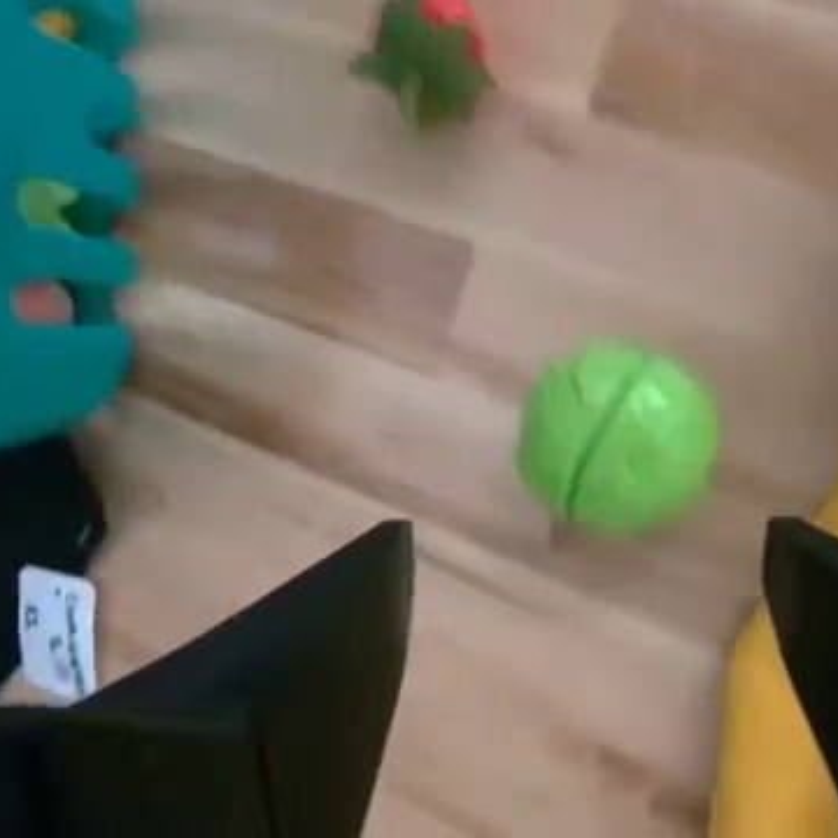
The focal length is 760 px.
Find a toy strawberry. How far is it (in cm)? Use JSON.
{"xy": [427, 59], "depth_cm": 19.6}
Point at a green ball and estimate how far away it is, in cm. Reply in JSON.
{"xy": [618, 445], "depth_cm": 18.2}
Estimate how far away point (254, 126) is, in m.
0.245
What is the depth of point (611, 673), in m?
0.230
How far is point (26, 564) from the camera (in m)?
0.281
